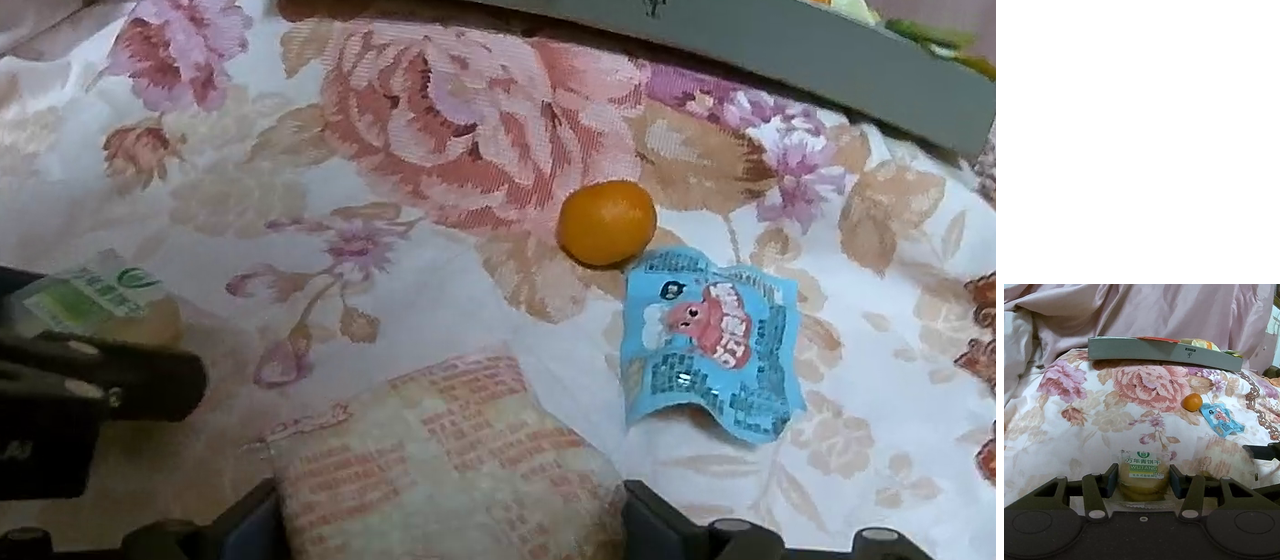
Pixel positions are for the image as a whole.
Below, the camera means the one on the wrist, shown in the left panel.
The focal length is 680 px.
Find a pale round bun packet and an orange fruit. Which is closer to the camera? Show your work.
Pale round bun packet: at (450, 523), depth: about 12.3 cm
Orange fruit: at (605, 222), depth: about 23.7 cm
Compare the depths: 12.3 < 23.7
Answer: pale round bun packet
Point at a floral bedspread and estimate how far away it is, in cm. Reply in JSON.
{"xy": [428, 135], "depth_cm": 28.4}
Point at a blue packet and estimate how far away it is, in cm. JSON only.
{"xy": [710, 349], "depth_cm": 20.3}
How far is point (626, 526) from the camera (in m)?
0.126
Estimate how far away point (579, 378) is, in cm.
20.6
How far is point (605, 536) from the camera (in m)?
0.125
